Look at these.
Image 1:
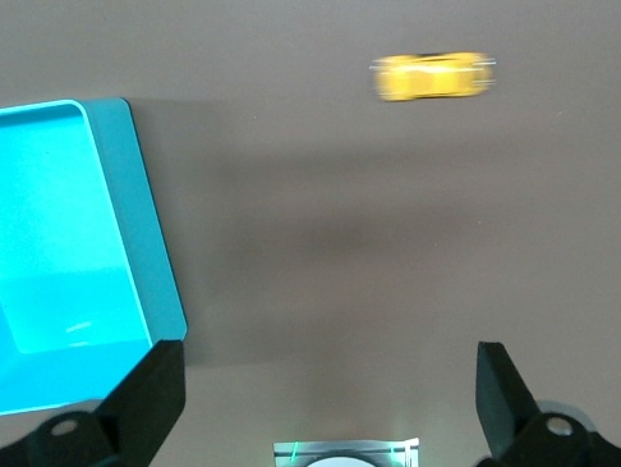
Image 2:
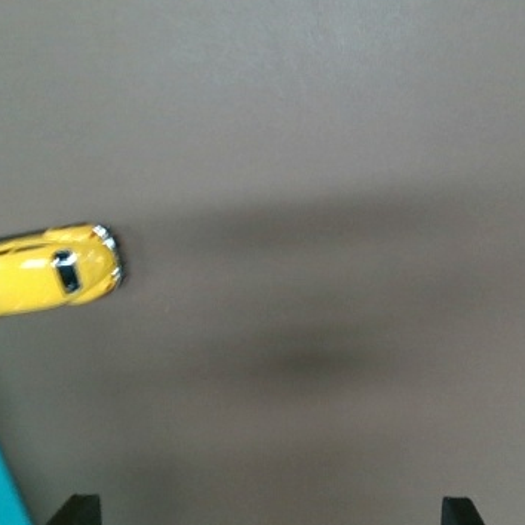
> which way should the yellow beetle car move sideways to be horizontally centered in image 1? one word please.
Left.
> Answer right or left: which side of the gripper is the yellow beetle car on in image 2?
Left.
